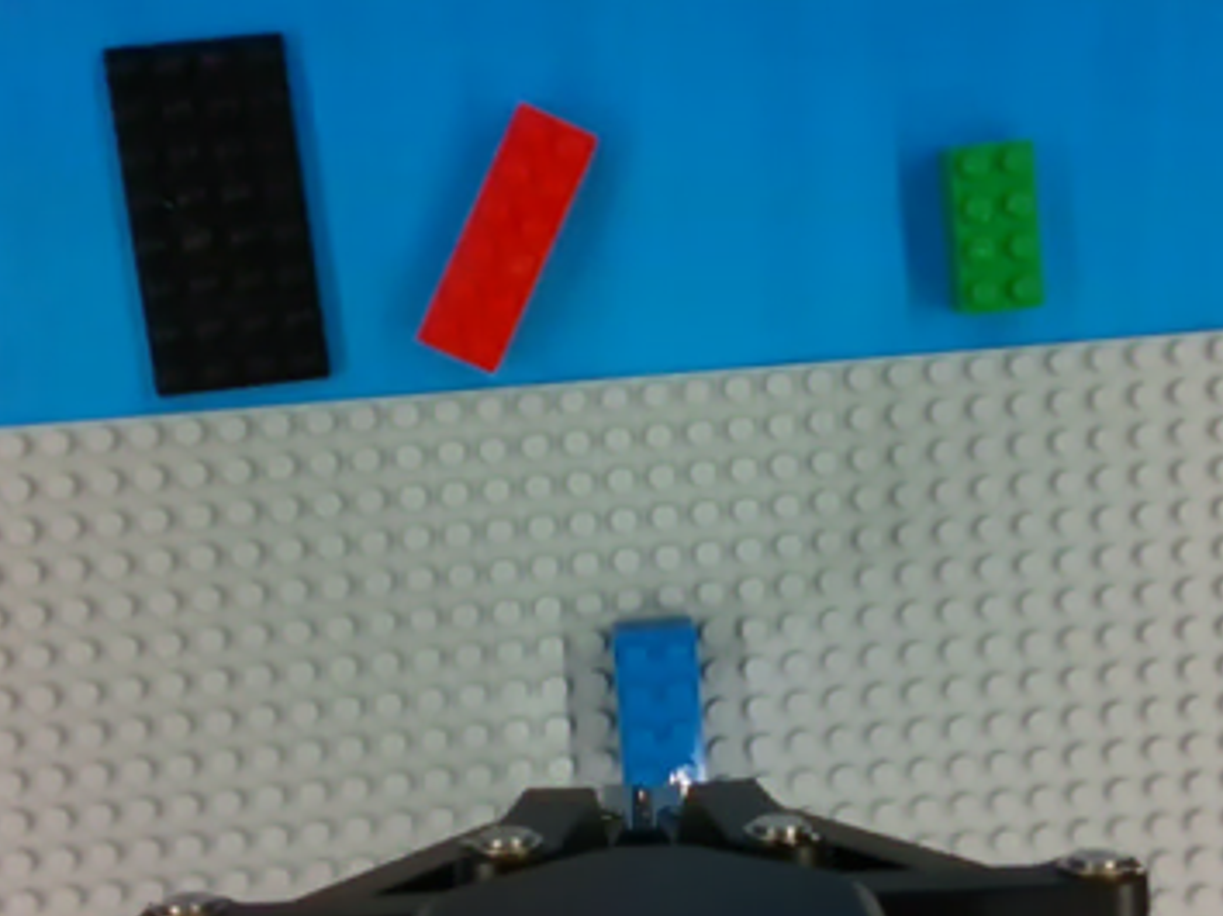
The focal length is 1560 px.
**Question:** What does the red block at (544, 157) measure across, in centimetres? Digits only.
**Answer:** 1.5

**Question:** So how far away from us is the blue Lego block at (658, 641) in this picture, in centimetres? Digits only.
**Answer:** 29.9

**Question:** Looking at this photo, what's the depth of the red block at (544, 157), in centimetres? Digits only.
**Answer:** 28.6

